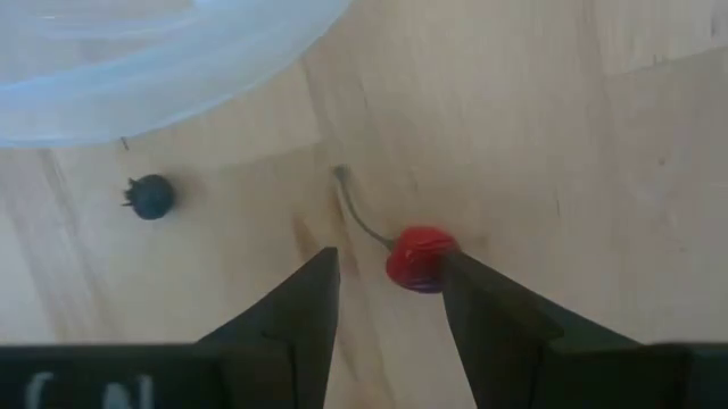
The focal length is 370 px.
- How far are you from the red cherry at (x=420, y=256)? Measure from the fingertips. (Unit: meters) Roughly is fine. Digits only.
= 0.01
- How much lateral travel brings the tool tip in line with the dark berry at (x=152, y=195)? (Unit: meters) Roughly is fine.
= 0.08 left
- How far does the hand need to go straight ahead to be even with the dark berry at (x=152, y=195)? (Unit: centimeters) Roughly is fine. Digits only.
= 2
